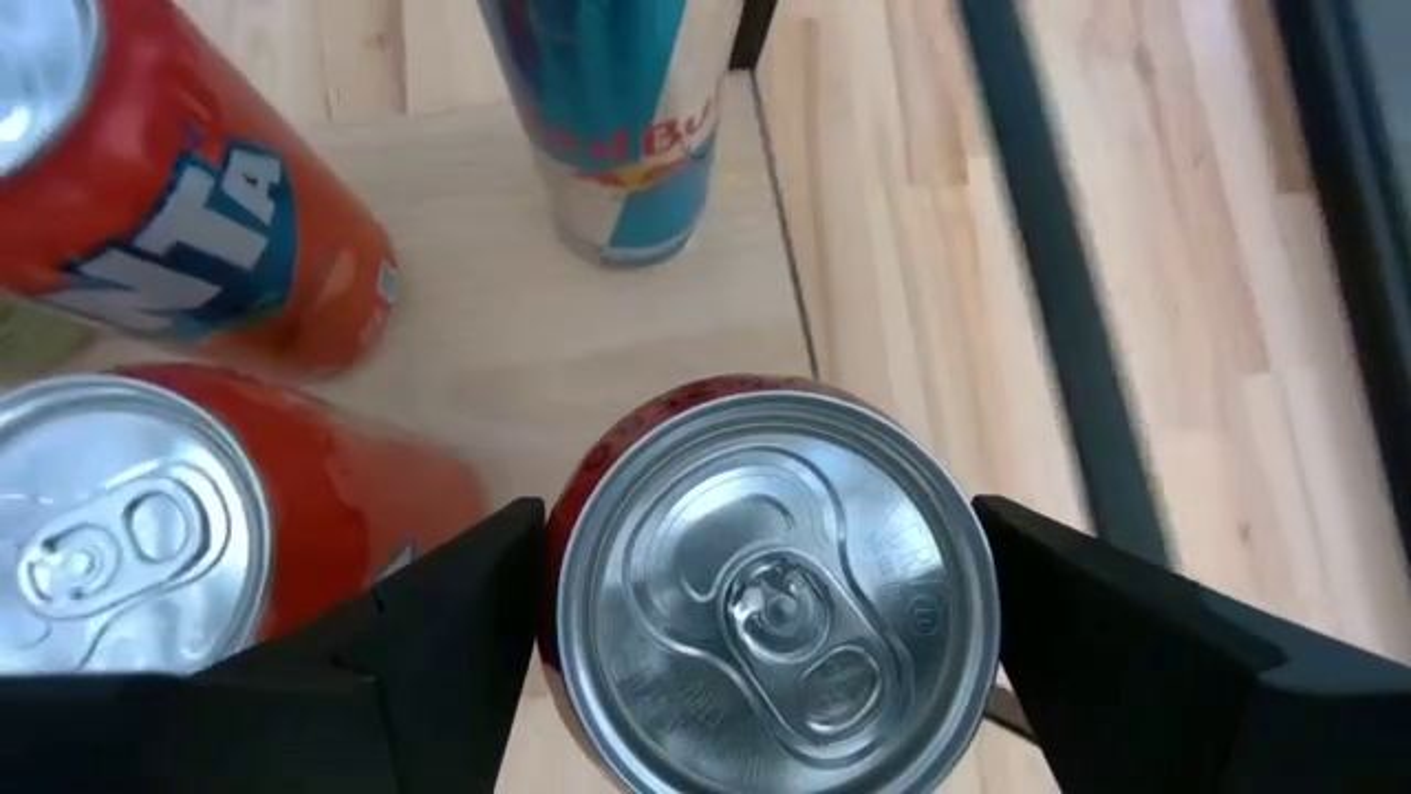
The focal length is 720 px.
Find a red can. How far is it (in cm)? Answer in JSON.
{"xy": [188, 232], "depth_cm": 13.6}
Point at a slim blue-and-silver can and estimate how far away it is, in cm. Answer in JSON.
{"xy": [614, 65], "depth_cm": 13.5}
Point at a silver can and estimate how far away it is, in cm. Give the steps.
Location: (772, 653)
Endpoints: (558, 585), (995, 585)
Size in the image = 995 − 558 = 437 px
Physical size ≈ 5.3 cm
Distance = focal length × physical size / size in the image = 720 × 5.3 / 437 = 8.7 cm
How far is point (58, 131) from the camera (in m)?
0.113
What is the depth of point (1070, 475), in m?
0.285
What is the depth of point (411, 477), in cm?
15.7
